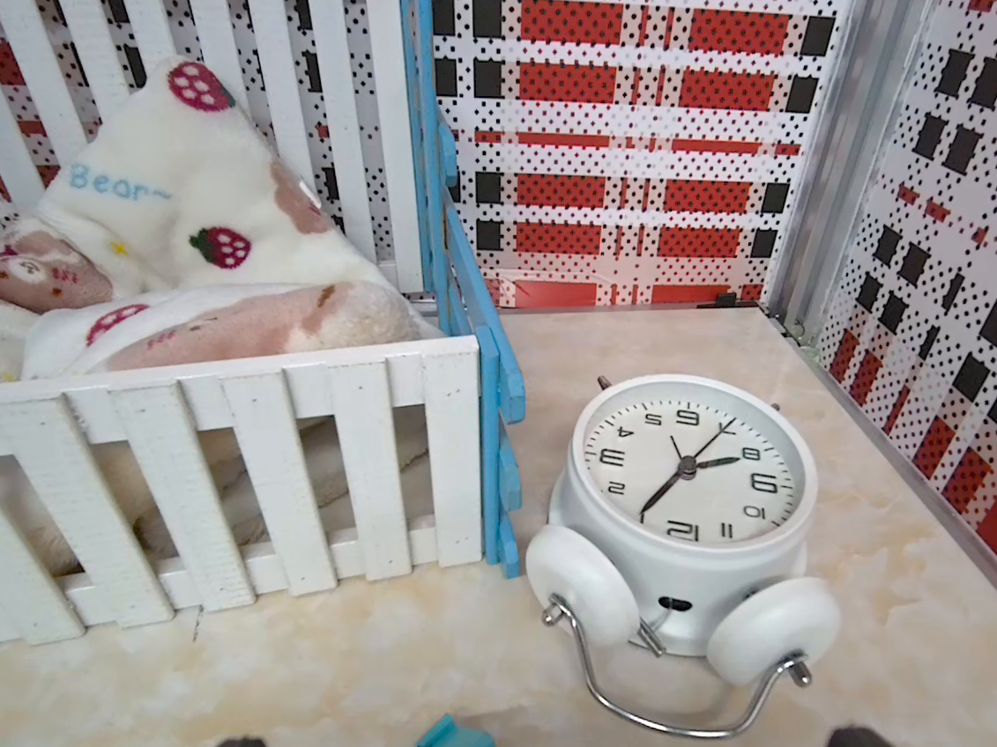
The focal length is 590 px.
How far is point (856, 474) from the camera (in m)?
0.329
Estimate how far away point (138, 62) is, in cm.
36.0
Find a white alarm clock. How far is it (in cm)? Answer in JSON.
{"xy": [666, 556], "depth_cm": 21.4}
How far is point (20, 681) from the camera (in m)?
0.217
